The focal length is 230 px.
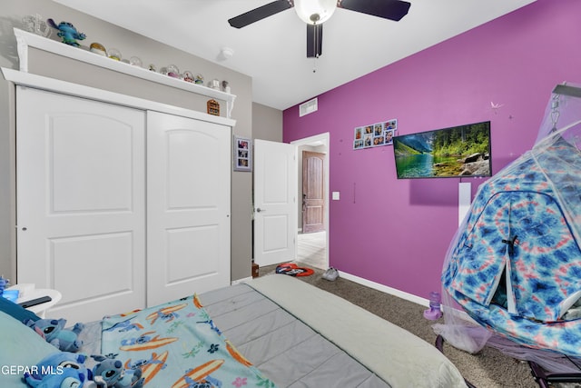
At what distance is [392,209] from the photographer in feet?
8.79

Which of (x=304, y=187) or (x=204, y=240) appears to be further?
(x=304, y=187)

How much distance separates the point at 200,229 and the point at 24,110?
1.64 m

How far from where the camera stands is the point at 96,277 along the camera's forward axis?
1.95 metres

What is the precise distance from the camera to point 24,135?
5.47 feet

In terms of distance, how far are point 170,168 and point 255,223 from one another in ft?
5.09

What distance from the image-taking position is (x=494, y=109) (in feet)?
6.57

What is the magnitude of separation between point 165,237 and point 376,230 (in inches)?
95.1

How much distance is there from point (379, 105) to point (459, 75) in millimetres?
813

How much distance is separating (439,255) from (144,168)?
121 inches

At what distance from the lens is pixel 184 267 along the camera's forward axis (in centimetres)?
242

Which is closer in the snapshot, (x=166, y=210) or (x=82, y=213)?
(x=82, y=213)

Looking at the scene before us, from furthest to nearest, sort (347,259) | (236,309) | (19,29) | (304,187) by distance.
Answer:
(304,187)
(347,259)
(19,29)
(236,309)

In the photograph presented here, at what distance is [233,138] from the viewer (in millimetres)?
2846

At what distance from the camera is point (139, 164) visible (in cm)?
215

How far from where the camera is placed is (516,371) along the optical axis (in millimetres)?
1490

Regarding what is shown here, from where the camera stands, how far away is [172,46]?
7.89 ft

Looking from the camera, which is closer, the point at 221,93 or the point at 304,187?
the point at 221,93

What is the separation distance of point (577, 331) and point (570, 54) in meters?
1.96

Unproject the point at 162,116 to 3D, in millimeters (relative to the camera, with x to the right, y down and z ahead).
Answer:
(-1286, -778, 2270)

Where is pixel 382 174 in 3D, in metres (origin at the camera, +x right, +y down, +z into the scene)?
(1.14, -0.25, 2.77)

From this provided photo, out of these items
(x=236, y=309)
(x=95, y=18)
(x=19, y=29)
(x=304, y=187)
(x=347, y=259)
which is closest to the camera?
(x=236, y=309)

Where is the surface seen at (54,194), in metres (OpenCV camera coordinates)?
(-1.87, 0.00, 1.78)
